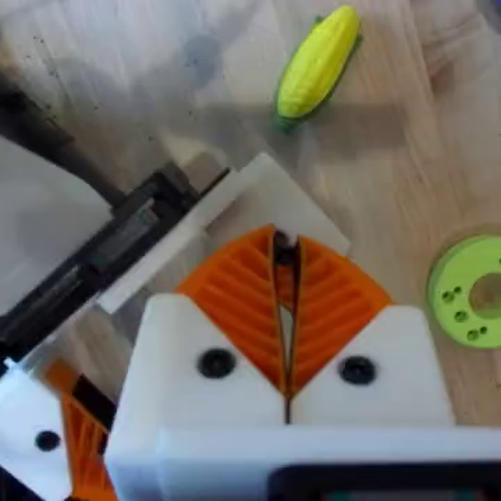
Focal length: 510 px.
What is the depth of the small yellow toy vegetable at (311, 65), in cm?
34.0
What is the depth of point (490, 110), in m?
0.379
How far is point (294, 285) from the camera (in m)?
0.176
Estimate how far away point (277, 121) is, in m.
0.360
